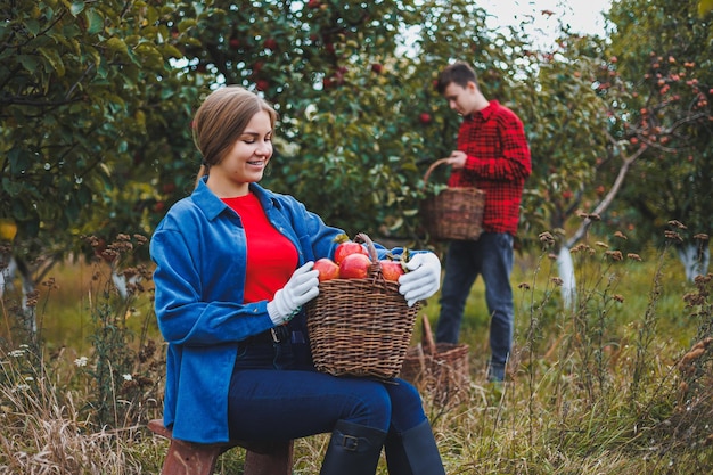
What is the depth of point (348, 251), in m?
2.381
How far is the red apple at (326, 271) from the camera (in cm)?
227.9
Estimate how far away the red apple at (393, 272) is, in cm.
227.3
